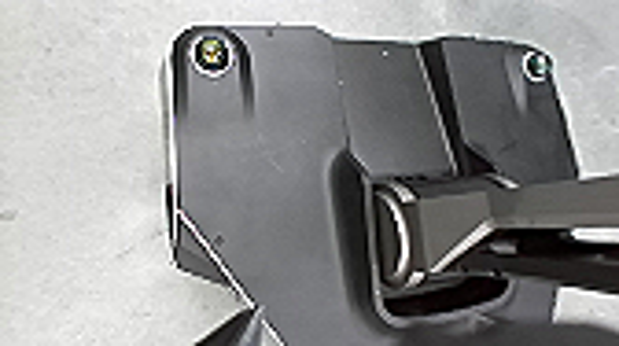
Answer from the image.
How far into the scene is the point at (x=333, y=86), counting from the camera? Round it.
Approximately 47 centimeters
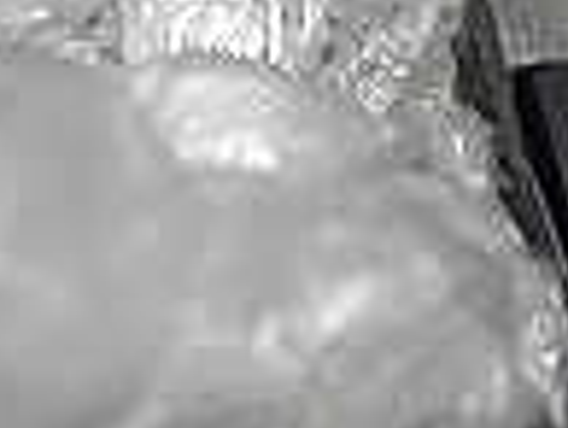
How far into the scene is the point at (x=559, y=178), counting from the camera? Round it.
Approximately 48 centimeters
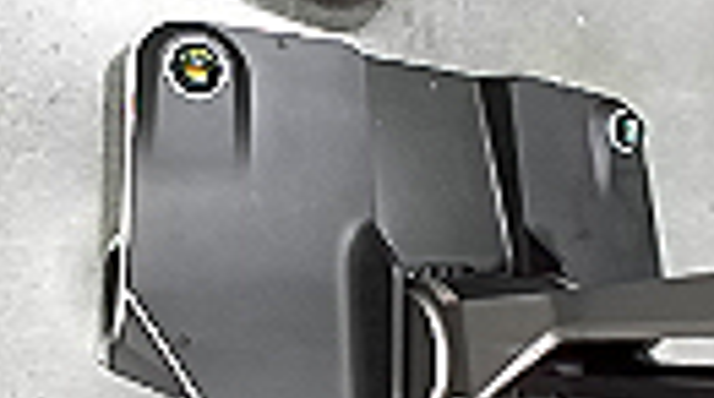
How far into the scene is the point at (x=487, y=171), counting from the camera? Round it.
Approximately 61 centimeters
